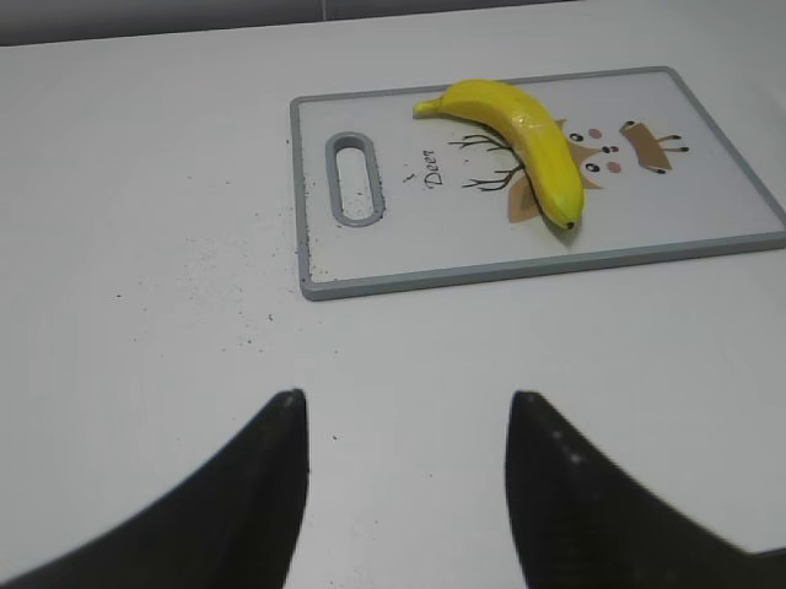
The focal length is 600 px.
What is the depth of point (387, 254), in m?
0.433
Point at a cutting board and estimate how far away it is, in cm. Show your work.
Location: (410, 203)
Endpoints: (296, 200), (741, 159)
Size in pixels = sqrt((741 - 296)**2 + (200 - 159)**2) = 447 px
Physical size ~ 35.1 cm
Distance from the camera = focal length * physical size / size in pixels = 600 * 35.1 / 447 = 47.1 cm
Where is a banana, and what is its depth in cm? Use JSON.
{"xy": [498, 104], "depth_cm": 48.7}
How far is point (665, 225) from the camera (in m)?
0.439
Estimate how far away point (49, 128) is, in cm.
54.6
